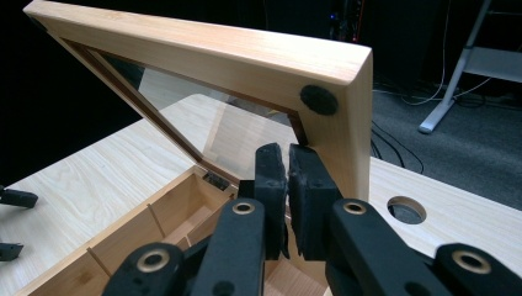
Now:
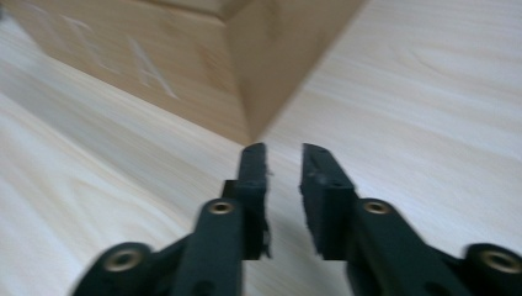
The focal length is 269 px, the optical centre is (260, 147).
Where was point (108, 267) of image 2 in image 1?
on the gripper
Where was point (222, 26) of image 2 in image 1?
out of view
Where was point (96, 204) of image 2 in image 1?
out of view
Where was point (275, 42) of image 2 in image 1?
out of view
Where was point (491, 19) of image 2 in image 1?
out of view
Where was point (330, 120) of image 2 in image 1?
out of view
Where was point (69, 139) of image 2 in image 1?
out of view
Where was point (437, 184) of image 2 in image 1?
out of view
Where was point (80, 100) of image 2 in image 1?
out of view
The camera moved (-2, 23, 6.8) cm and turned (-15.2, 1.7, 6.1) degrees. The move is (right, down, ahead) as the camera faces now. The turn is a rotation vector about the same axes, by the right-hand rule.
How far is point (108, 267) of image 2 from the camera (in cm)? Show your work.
In image 1: it moves with the camera, so can't triangulate
Depth by eye ≈ 5.5 cm
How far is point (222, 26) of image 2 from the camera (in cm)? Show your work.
In image 1: out of view, so can't triangulate
Depth by eye ≈ 9.4 cm
